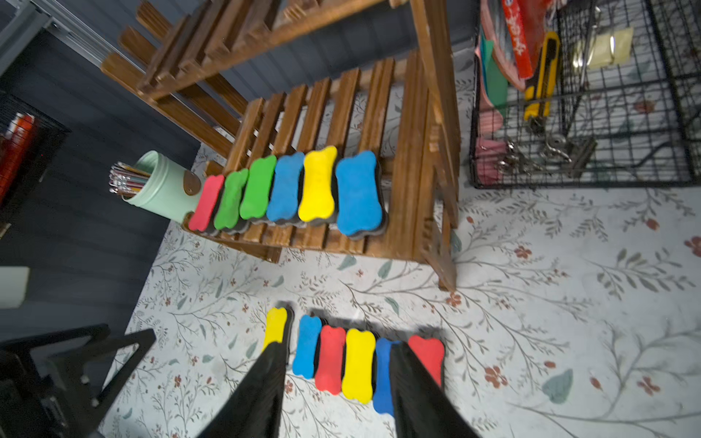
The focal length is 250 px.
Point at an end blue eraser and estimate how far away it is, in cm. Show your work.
Location: (358, 192)
Opposite edges: (359, 153), (361, 236)
Apparent span = √((361 - 359)² + (236 - 153)²) = 83 px
Actual span ≈ 7.1 cm
Distance from the camera = focal length × actual span / apparent span = 250 × 7.1 / 83 = 21.4 cm
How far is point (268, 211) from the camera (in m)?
0.250
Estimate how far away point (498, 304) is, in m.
0.274
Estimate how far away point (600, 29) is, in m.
0.330
